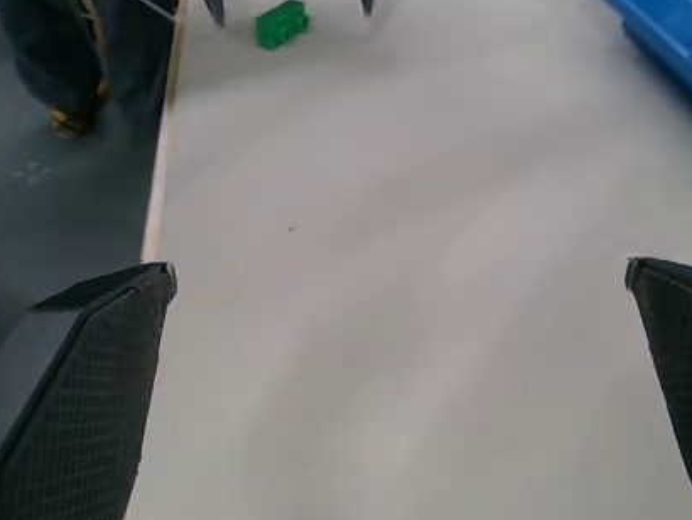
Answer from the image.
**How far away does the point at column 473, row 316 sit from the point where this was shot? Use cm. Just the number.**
20.5

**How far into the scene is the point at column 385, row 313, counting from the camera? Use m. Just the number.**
0.206

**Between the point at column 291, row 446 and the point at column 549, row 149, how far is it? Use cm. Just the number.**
16.6

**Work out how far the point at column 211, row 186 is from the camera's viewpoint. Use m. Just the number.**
0.250

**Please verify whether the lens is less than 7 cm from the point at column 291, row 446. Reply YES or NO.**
NO.

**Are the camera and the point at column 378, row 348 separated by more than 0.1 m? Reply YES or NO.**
YES.

